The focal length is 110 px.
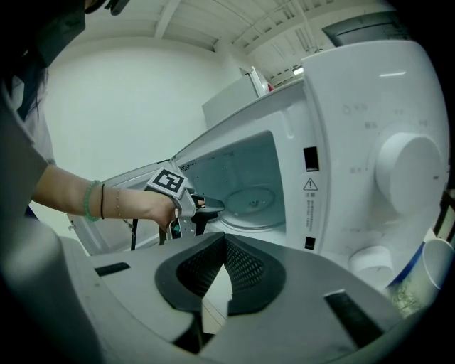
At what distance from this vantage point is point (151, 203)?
16.3 centimetres

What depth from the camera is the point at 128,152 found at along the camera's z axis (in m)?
0.56

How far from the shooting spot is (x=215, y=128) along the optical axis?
14.7 cm

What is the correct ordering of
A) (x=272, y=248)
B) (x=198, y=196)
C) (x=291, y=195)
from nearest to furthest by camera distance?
(x=272, y=248) < (x=291, y=195) < (x=198, y=196)

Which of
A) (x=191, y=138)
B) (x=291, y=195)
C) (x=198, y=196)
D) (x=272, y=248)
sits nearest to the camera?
(x=272, y=248)

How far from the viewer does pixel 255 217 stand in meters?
0.28

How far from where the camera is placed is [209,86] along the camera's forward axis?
1.04 m

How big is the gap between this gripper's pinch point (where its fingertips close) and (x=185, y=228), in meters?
0.10

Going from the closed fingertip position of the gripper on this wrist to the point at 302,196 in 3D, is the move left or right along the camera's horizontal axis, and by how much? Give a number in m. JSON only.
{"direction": "right", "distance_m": 0.084}

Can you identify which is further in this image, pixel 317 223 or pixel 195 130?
pixel 195 130

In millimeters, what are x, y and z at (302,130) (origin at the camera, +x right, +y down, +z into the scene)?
(66, -44, 77)

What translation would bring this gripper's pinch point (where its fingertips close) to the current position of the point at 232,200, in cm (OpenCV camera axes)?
(3.0, 2.0, 28.7)

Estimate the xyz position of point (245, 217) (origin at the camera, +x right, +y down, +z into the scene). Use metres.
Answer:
(0.052, 0.103, 0.284)

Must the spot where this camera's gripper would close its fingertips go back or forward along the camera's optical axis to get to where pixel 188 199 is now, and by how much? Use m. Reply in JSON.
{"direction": "forward", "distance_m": 0.093}

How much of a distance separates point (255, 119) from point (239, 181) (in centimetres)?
38.7

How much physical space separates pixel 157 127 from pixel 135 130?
17.3 cm

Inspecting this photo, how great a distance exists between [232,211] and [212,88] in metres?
1.41

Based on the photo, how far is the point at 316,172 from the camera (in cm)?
8.0

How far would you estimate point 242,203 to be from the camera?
35.6 cm

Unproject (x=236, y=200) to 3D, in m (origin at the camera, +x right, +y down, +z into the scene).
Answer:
(0.035, 0.072, 0.386)

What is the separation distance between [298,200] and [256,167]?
32.5 cm

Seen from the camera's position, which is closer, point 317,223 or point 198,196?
point 317,223

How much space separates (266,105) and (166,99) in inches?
41.57

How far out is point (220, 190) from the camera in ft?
1.40

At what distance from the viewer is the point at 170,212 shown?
0.18m

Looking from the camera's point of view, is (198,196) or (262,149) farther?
(262,149)

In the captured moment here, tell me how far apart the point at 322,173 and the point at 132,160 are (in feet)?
2.93
